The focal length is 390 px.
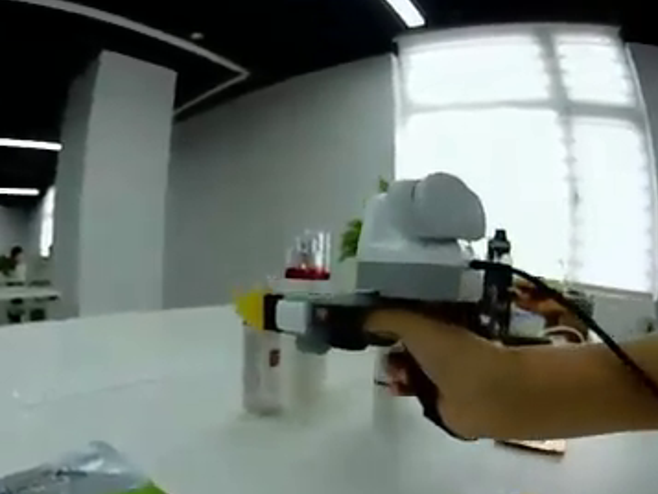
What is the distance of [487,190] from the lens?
2194 mm

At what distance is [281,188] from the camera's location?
2.895 metres

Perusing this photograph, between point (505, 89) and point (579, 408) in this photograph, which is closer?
point (579, 408)

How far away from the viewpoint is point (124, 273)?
240.2 centimetres

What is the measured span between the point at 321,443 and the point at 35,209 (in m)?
5.187

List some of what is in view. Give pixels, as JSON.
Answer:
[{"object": "windows", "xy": [526, 152]}]

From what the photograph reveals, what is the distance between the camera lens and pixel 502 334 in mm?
768

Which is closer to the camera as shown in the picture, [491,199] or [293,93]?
[491,199]

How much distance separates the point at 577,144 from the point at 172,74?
2.949 meters

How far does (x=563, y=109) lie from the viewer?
77.91 inches

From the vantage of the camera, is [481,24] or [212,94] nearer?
[481,24]

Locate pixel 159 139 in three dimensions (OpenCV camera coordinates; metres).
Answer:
(-1.247, -0.877, 2.711)

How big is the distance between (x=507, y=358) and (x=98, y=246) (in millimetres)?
2616

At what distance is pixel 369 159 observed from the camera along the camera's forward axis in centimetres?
257.3

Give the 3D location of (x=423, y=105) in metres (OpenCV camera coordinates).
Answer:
(0.635, -0.953, 2.433)

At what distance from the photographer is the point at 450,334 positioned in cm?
19.8

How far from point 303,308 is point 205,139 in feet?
11.508

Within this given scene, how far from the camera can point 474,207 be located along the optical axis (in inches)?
8.20
